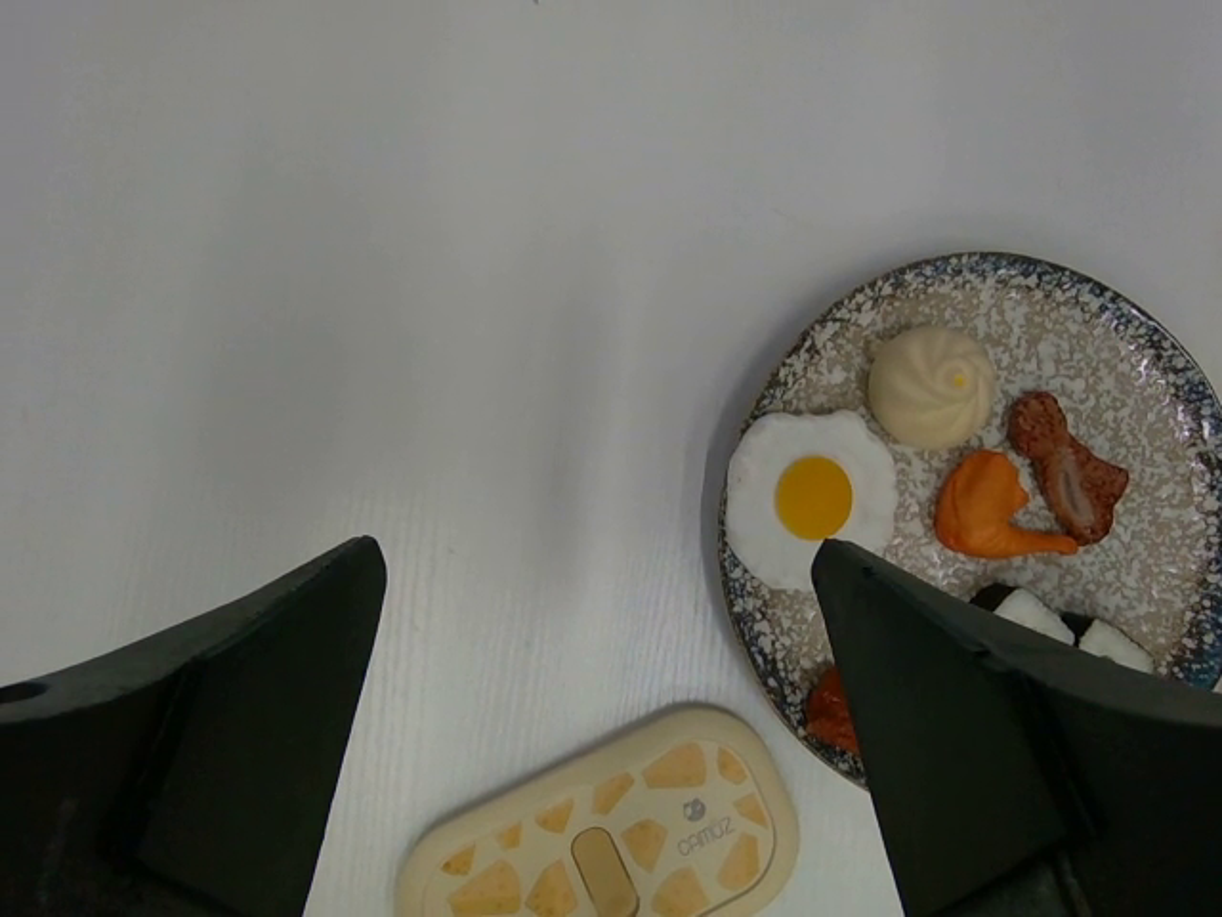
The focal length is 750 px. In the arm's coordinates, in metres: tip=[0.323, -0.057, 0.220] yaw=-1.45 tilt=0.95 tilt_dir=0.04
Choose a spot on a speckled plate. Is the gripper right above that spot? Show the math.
Speckled plate: at (1058, 333)
Spot straight below the gripper: (562, 540)
Error right in the picture ≈ 0.252 m
Error up in the picture ≈ 0.107 m
Picture right, in the arm's axes = (cos(yaw), sin(yaw)) = (cos(-1.45), sin(-1.45)) = (0.121, -0.993)
Picture up, in the arm's axes = (-sin(yaw), cos(yaw)) = (0.993, 0.121)
Move = error right × picture right + error up × picture up = 0.252 × (0.121, -0.993) + 0.107 × (0.993, 0.121) = (0.137, -0.237) m
New position = tip + move = (0.323, -0.057) + (0.137, -0.237) = (0.460, -0.294) m
Length of the move = √(0.137² + (-0.237)²) = 0.274 m
Lined up (within 0.02 m)? 0.274 ≥ 0.02, so no
